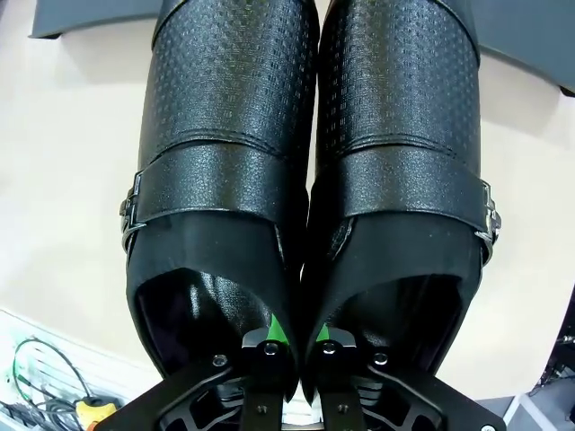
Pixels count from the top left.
Q1. Looking at this photo, what's the depth of point (253, 143)? No need to be exact.
A1. ~4 in

Q2. What's the as-the-crow-flies distance from point (12, 229) to point (484, 367)? No need to be exact.
A2. ~25 in

Q3. Tell me how far into the scene point (484, 367) sits, measured from the camera. No need to be exact.
A3. ~13 in

Q4. Which is nearer in depth, point (32, 317) or point (66, 349)?
A4. Point (32, 317)

Q5. Given 7.9 in, is point (350, 202) nearer the camera than that?
A5. Yes

